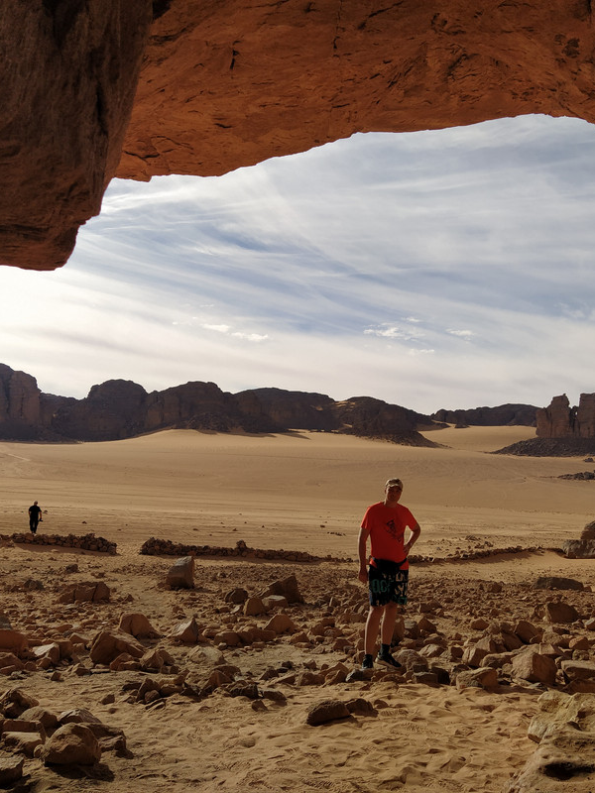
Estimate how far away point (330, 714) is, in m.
4.285
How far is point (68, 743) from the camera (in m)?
3.559
